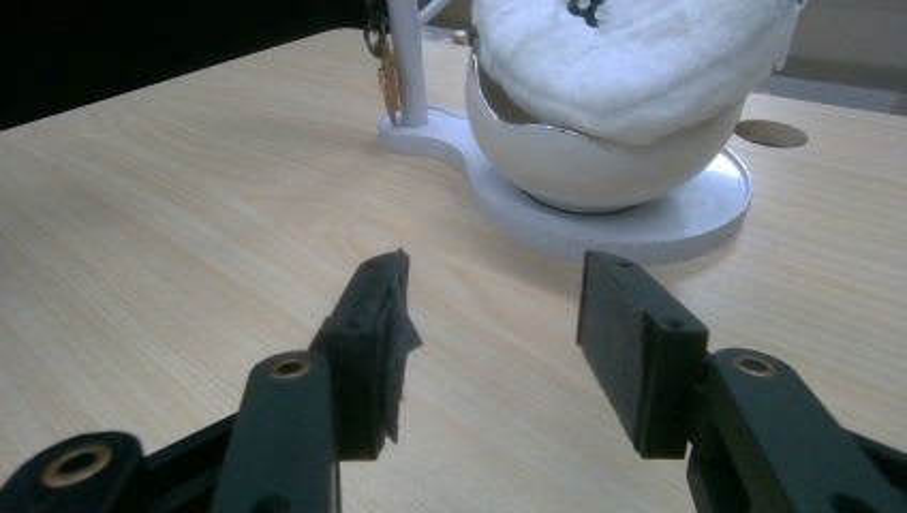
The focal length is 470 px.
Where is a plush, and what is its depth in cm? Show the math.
Location: (621, 69)
Opposite edges: (488, 72), (769, 72)
Size in the image = 769 − 488 = 281 px
Actual size ≈ 11.3 cm
Distance from the camera = focal length × actual size ÷ size in the image = 470 × 11.3 ÷ 281 = 18.9 cm
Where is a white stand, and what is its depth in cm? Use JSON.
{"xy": [668, 229], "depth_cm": 23.5}
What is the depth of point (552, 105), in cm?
19.4
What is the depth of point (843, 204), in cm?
27.5
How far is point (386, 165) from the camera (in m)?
0.329
